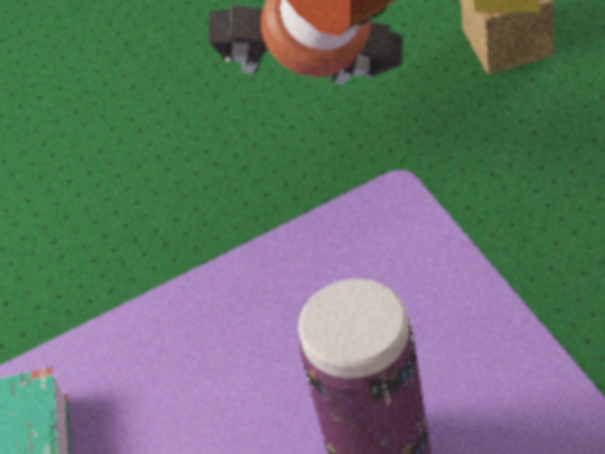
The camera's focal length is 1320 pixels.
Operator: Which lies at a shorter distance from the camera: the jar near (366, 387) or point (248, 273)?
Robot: the jar near (366, 387)
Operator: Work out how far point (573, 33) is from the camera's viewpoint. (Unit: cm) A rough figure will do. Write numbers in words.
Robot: one hundred seven centimetres
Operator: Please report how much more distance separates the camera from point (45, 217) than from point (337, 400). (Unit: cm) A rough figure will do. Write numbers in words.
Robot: twenty-nine centimetres
